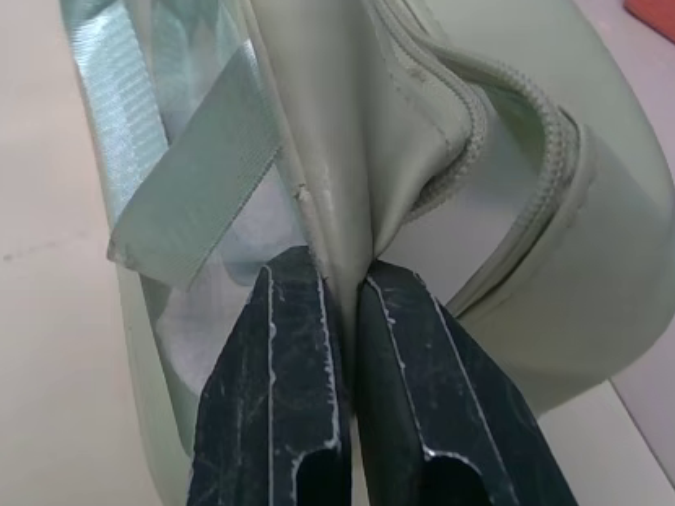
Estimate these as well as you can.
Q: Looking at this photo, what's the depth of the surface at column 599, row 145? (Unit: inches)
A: About 4.1 in
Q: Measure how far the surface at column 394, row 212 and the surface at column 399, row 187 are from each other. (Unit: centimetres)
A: About 0.4 cm
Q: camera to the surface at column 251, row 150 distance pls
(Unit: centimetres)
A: About 10.7 cm
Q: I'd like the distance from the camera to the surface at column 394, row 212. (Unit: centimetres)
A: About 9.3 cm
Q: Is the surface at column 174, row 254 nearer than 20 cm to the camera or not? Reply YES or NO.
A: YES
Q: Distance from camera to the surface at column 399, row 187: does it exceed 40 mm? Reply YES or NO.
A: YES
